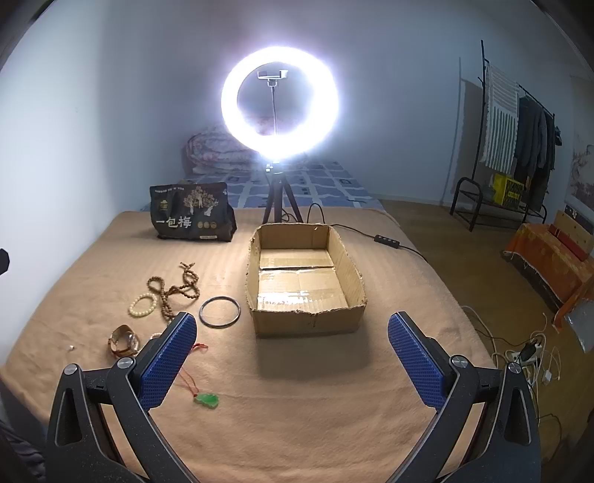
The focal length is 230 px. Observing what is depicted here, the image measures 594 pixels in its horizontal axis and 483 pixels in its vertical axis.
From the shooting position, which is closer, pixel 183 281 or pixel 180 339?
pixel 180 339

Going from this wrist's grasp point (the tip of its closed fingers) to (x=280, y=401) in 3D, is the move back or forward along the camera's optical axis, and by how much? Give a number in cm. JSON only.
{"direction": "forward", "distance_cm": 10.8}

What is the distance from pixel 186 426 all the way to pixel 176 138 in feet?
4.31

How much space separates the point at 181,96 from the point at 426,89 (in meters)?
1.87

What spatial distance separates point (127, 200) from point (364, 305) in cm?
90.1

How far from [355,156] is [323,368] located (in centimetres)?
174.1

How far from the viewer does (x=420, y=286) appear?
42.5 cm

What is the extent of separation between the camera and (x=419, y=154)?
5.444 ft

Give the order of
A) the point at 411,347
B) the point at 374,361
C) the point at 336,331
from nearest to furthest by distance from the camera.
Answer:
1. the point at 411,347
2. the point at 374,361
3. the point at 336,331

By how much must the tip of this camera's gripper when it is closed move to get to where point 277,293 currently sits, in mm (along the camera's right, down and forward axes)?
(-28, 46, 273)

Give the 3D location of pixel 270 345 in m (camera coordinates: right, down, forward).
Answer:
(-0.032, 0.143, 0.312)

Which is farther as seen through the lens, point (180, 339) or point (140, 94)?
point (140, 94)

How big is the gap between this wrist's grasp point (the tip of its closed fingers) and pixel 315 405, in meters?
0.19

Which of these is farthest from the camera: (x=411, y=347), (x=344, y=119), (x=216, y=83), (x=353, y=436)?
(x=344, y=119)

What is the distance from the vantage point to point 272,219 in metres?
0.68

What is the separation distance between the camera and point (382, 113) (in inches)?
58.66

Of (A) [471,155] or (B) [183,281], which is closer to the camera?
(B) [183,281]

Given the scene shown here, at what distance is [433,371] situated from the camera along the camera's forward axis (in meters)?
0.06

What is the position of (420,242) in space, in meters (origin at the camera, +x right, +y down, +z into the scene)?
(0.814, -0.033, 1.288)

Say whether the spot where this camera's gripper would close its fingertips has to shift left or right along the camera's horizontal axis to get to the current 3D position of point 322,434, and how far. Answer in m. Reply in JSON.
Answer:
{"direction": "right", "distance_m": 0.034}

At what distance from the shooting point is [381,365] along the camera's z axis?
0.28 m

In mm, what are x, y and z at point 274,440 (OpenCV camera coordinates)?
(-21, 220, 191)

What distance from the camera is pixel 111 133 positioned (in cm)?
54.6

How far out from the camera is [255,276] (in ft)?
1.36

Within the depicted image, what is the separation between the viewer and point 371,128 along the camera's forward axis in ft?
5.14

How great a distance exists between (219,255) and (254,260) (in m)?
0.12

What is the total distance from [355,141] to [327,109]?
1.39 m
